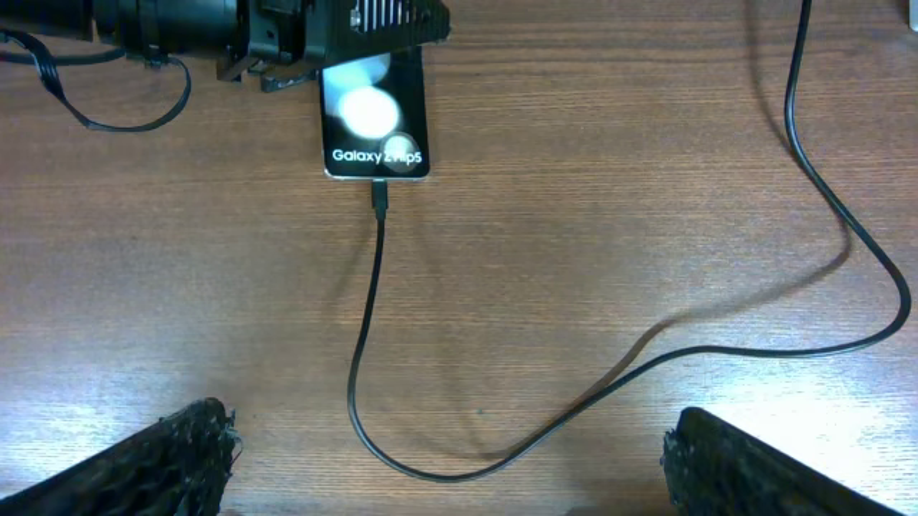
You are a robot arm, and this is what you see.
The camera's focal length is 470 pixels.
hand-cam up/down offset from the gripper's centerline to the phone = 30 mm up
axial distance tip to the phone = 265 mm
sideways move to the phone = 57 mm left
